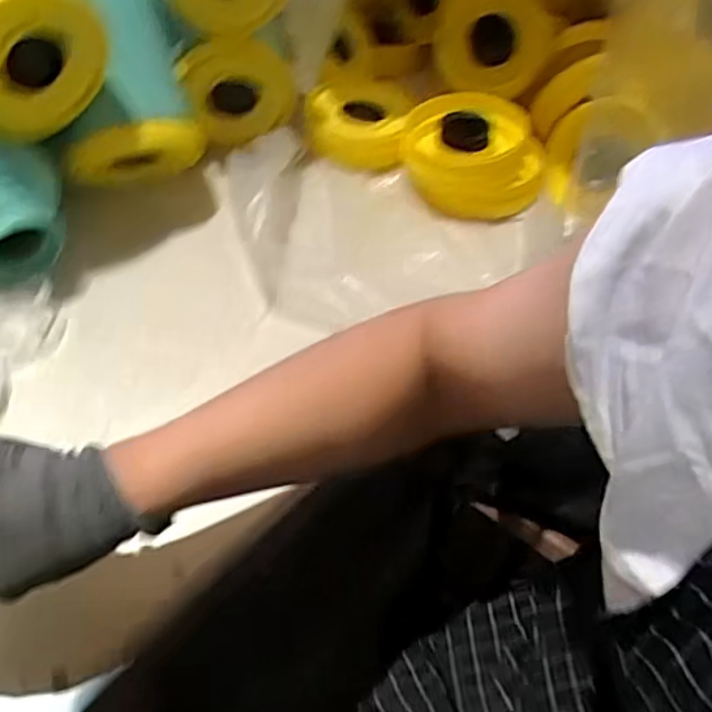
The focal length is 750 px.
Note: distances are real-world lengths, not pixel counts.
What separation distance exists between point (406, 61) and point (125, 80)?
1.409 feet

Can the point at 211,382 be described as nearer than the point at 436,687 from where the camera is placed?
No

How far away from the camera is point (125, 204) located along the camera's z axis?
2.869 ft

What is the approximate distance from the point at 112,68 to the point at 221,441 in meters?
0.820

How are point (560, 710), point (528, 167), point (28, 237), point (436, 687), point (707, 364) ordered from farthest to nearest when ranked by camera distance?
point (528, 167) → point (28, 237) → point (436, 687) → point (560, 710) → point (707, 364)

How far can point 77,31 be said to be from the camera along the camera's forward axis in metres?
0.684

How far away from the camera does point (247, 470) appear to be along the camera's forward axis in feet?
1.492

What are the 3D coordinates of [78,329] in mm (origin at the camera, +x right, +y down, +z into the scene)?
(-245, -24, 670)

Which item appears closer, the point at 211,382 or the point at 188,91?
the point at 211,382

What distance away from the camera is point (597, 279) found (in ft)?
0.939

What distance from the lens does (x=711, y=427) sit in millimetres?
251

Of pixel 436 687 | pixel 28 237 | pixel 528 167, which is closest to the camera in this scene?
pixel 436 687

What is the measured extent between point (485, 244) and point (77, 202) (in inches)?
18.04

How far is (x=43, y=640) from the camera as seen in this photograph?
0.493 m

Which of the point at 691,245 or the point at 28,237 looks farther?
the point at 28,237

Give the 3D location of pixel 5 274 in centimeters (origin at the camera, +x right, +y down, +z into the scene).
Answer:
(-31.2, -7.3, 67.6)

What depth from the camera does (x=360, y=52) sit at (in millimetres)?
1114

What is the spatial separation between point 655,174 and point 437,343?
185 millimetres

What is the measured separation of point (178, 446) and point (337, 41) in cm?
82.3

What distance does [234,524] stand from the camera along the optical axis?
0.542 metres

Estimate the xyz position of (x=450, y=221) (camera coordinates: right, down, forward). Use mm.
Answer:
(108, -155, 866)

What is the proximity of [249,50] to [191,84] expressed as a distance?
11.8cm

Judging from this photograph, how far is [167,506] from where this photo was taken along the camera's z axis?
16.98 inches
